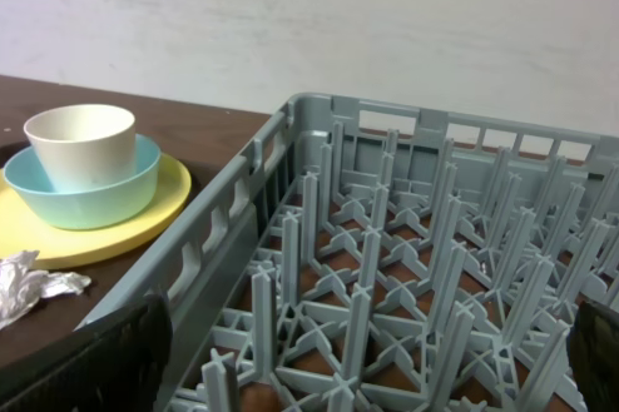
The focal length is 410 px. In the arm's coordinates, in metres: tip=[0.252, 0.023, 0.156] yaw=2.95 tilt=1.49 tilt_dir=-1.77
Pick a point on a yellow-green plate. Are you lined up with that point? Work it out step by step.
Yellow-green plate: at (9, 231)
Where the gripper would land, going straight down: below the picture
Error right in the picture: about -0.292 m
Error up in the picture: about 0.209 m
Picture right, in the arm's axes = (cos(yaw), sin(yaw)) = (cos(2.95), sin(2.95)) = (-0.982, 0.190)
Picture up, in the arm's axes = (-sin(yaw), cos(yaw)) = (-0.190, -0.982)
Move = error right * picture right + error up * picture up = -0.292 * (-0.982, 0.190) + 0.209 * (-0.190, -0.982) = (0.247, -0.261) m
Goal = tip + move = (0.252, 0.023) + (0.247, -0.261) = (0.499, -0.238) m
Length of the move = sqrt(0.247^2 + (-0.261)^2) = 0.359 m
Lined up (within 0.02 m)? 0.359 >= 0.02, so no
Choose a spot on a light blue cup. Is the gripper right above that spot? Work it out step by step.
Light blue cup: at (92, 209)
Where the gripper would land, going straight down: below the picture
Error right in the picture: about -0.223 m
Error up in the picture: about 0.218 m
Picture right, in the arm's axes = (cos(yaw), sin(yaw)) = (cos(2.95), sin(2.95)) = (-0.982, 0.190)
Picture up, in the arm's axes = (-sin(yaw), cos(yaw)) = (-0.190, -0.982)
Move = error right * picture right + error up * picture up = -0.223 * (-0.982, 0.190) + 0.218 * (-0.190, -0.982) = (0.178, -0.256) m
Goal = tip + move = (0.252, 0.023) + (0.178, -0.256) = (0.430, -0.233) m
Length of the move = sqrt(0.178^2 + (-0.256)^2) = 0.312 m
Lined up (within 0.02 m)? 0.312 >= 0.02, so no
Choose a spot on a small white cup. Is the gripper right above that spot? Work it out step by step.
Small white cup: at (67, 128)
Where the gripper would land, going straight down: below the picture
Error right in the picture: about -0.255 m
Error up in the picture: about 0.260 m
Picture right, in the arm's axes = (cos(yaw), sin(yaw)) = (cos(2.95), sin(2.95)) = (-0.982, 0.190)
Picture up, in the arm's axes = (-sin(yaw), cos(yaw)) = (-0.190, -0.982)
Move = error right * picture right + error up * picture up = -0.255 * (-0.982, 0.190) + 0.260 * (-0.190, -0.982) = (0.201, -0.304) m
Goal = tip + move = (0.252, 0.023) + (0.201, -0.304) = (0.453, -0.281) m
Length of the move = sqrt(0.201^2 + (-0.304)^2) = 0.364 m
Lined up (within 0.02 m)? 0.364 >= 0.02, so no
